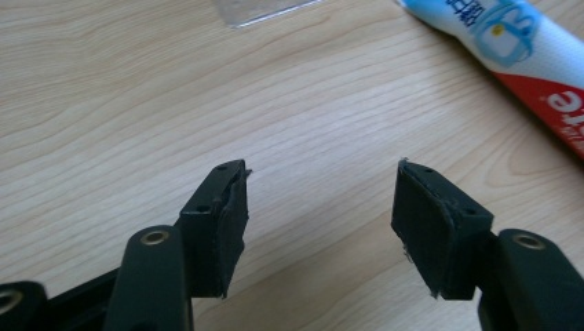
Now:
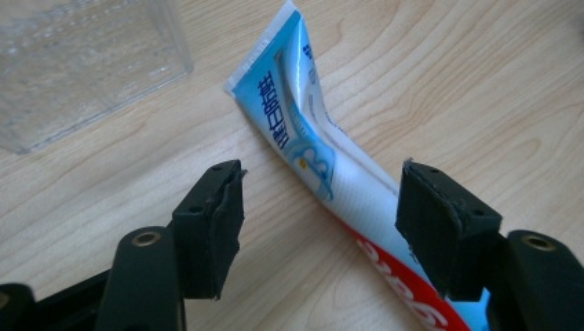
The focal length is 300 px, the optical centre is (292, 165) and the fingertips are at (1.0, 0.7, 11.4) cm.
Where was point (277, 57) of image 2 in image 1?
out of view
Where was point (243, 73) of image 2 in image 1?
out of view
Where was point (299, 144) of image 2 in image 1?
[499, 9]
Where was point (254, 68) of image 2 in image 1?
out of view
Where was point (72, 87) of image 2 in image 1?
out of view
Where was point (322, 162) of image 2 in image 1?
[527, 18]
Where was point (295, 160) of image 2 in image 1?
[486, 31]
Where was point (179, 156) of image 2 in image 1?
[359, 43]
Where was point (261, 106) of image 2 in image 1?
[441, 2]
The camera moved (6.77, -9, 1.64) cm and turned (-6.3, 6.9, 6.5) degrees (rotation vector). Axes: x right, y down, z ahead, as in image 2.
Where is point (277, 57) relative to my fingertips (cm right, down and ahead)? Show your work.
In image 1: out of view, so can't triangulate
Depth ≈ 13.9 cm
Right of the camera = (x − centre x) × depth / focal length = (277 − 292) × 13.9 / 300 = -0.7 cm
Down from the camera = (y − centre y) × depth / focal length = (57 − 165) × 13.9 / 300 = -5.0 cm
From the fingertips = (right, down, depth) − fingertips = (-0.7, -5.0, 13.9) − (1.0, 0.7, 11.4) = (-1.7, -5.7, 2.5) cm
Would the fingertips close on that exact spot? no
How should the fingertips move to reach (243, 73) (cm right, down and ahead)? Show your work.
In image 1: out of view, so can't triangulate
Depth ≈ 16.3 cm
Right of the camera = (x − centre x) × depth / focal length = (243 − 292) × 16.3 / 300 = -2.7 cm
Down from the camera = (y − centre y) × depth / focal length = (73 − 165) × 16.3 / 300 = -5.0 cm
From the fingertips = (right, down, depth) − fingertips = (-2.7, -5.0, 16.3) − (1.0, 0.7, 11.4) = (-3.7, -5.7, 4.9) cm
Would the fingertips close on that exact spot? no
